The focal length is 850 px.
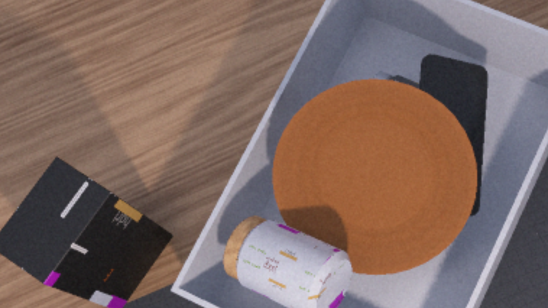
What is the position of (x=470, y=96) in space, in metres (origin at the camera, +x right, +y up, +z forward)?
(0.199, 0.060, 0.847)

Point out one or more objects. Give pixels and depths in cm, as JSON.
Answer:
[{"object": "jar", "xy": [288, 266], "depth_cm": 74.6}, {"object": "box", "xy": [81, 237], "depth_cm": 78.5}, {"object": "plate", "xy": [376, 174], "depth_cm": 80.1}]

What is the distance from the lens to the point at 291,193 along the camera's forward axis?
80.7 centimetres

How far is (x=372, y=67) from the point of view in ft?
3.14

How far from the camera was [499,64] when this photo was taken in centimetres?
91.4

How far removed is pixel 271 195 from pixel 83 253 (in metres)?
0.22

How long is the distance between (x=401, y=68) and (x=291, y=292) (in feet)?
1.07

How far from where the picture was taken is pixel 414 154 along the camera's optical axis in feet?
2.59

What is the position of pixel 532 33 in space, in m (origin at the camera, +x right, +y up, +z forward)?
(0.252, 0.119, 0.813)

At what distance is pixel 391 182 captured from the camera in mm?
801

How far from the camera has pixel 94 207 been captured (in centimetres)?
78.5

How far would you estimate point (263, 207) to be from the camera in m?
0.93

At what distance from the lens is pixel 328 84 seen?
95.9 centimetres

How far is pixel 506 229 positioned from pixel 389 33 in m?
0.31
